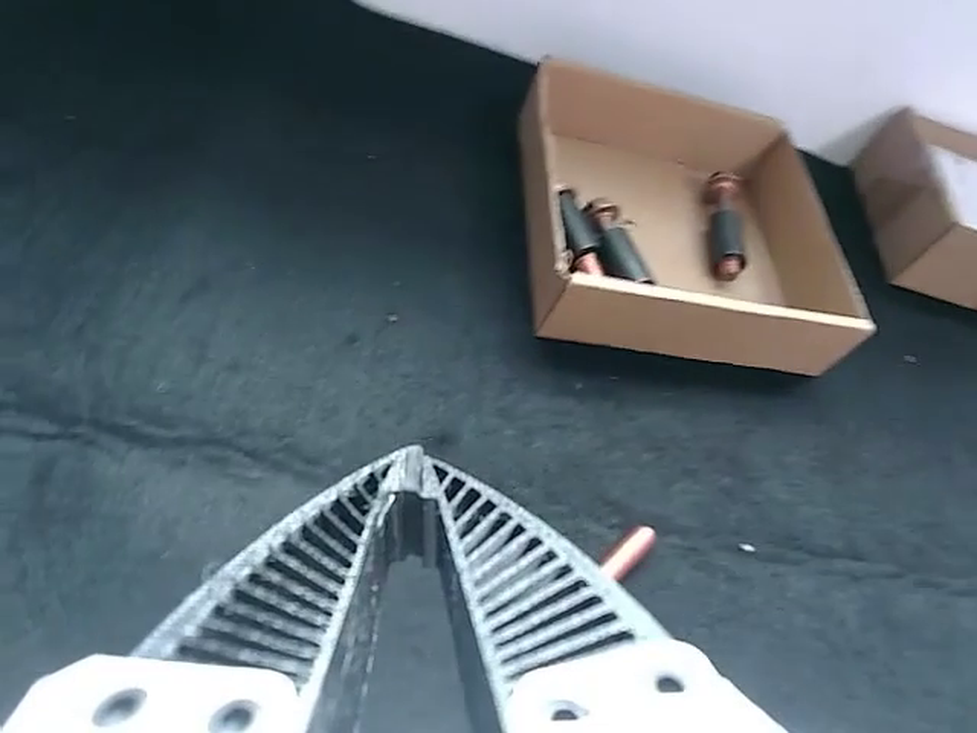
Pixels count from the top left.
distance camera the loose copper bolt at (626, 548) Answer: 23.7 cm
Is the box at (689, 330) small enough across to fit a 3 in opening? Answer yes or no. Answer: no
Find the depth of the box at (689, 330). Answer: 29.7 cm
